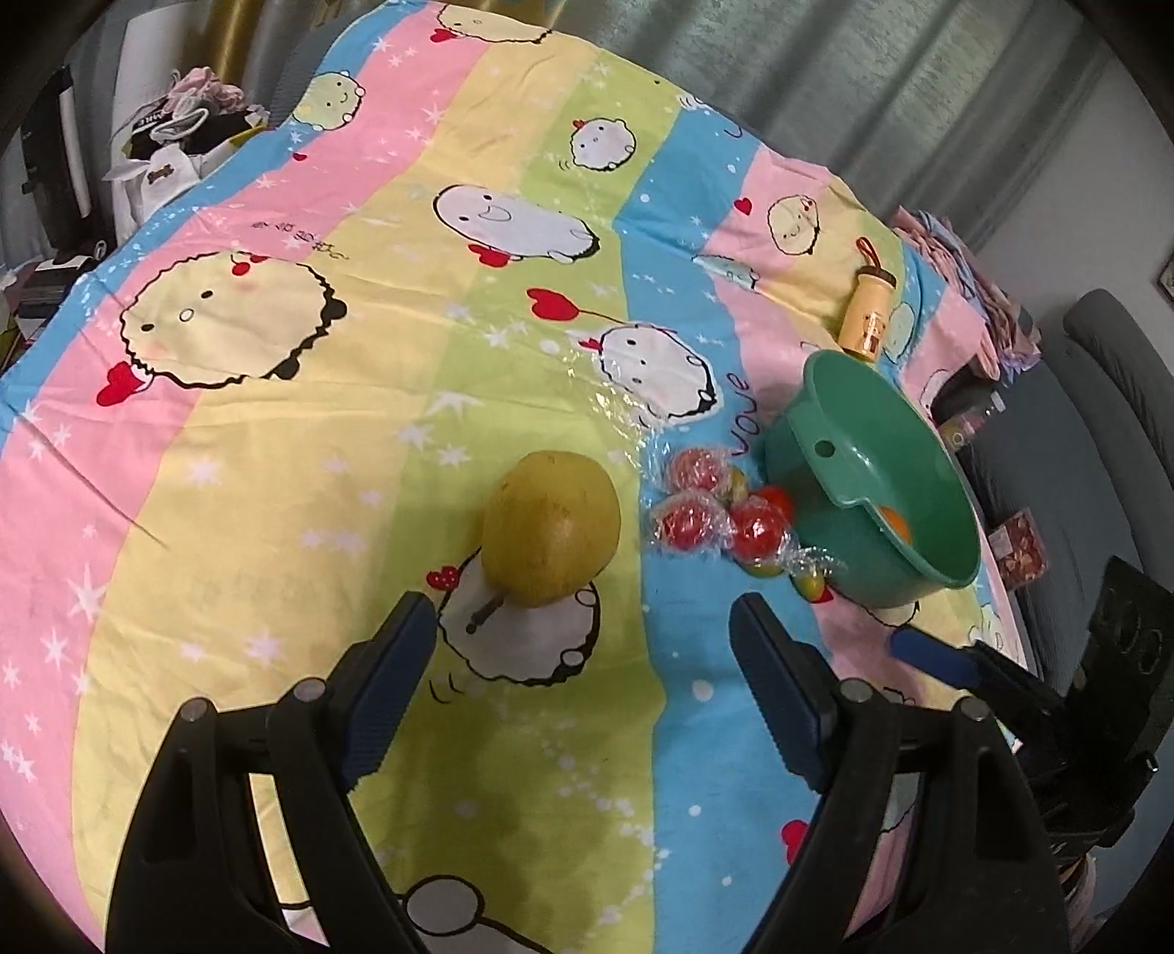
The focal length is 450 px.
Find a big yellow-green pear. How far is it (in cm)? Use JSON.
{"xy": [551, 540], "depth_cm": 16.0}
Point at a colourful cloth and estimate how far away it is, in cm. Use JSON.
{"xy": [221, 456], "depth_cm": 15.4}
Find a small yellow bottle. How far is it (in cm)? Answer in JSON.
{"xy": [870, 316], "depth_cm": 51.8}
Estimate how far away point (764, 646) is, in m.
0.09
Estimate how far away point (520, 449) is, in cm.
22.7
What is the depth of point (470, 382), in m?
0.24
